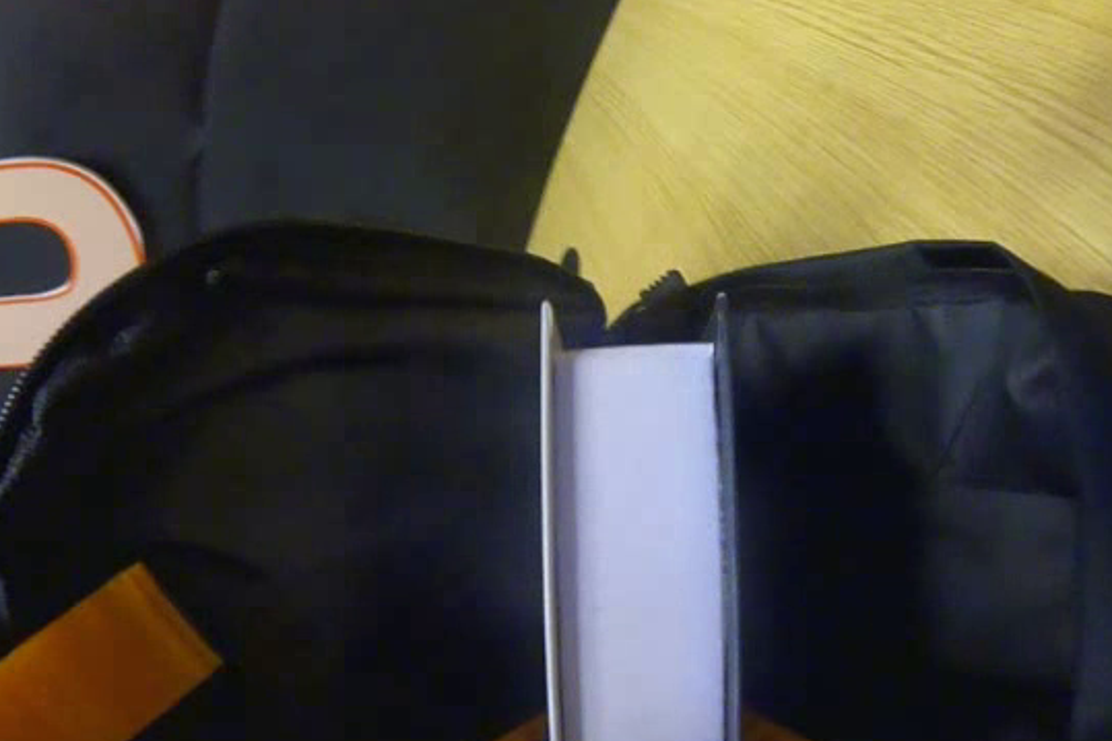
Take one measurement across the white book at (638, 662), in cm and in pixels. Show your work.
Physical size ~ 3.5 cm
Edges: (547, 665), (737, 660)
Size in the image = sqrt((737 - 547)**2 + (665 - 660)**2) = 190 px
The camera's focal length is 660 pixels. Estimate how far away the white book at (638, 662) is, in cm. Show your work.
Depth = focal length * physical size / size in the image = 660 * 3.5 / 190 = 12.2 cm
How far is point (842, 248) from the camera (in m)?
0.261
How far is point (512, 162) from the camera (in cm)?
55.6
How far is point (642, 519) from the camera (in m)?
0.119
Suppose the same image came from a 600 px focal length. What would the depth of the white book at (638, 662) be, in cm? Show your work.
Depth = focal length * physical size / size in the image = 600 * 3.5 / 190 = 11.1 cm
